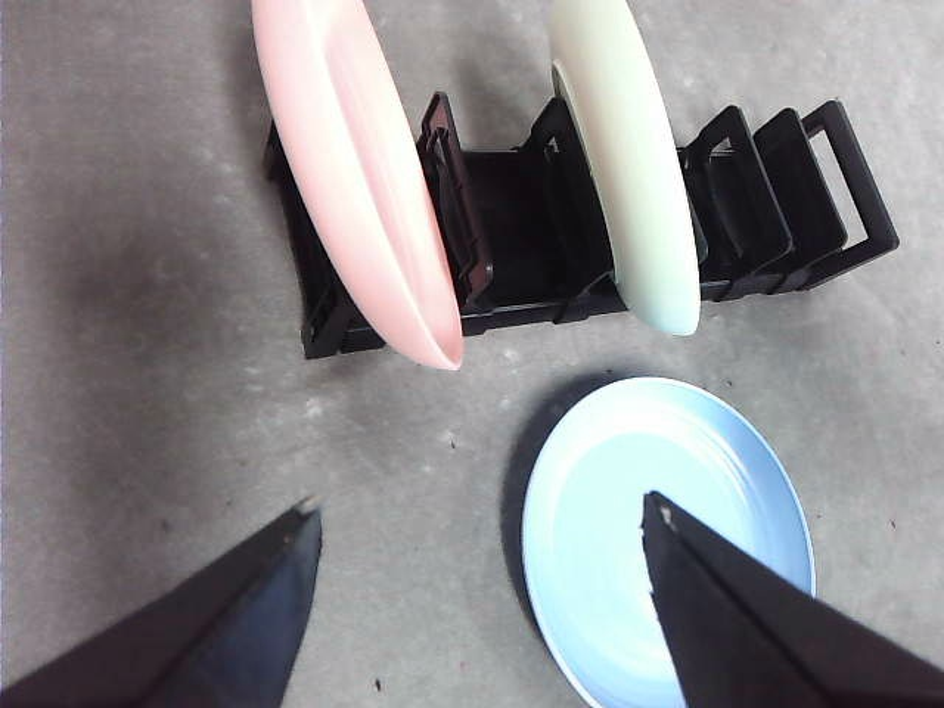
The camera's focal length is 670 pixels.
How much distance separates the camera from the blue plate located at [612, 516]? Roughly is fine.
16 in
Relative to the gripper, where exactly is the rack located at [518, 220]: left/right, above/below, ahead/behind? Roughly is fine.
right 1 in, then up 0 in, then forward 13 in
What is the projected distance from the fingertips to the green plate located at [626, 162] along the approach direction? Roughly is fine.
8 in
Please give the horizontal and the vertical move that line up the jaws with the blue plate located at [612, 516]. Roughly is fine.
right 3 in, then down 6 in
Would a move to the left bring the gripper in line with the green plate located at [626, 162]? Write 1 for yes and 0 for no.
0
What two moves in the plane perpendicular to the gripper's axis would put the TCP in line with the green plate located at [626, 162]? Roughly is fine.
right 2 in, then up 2 in
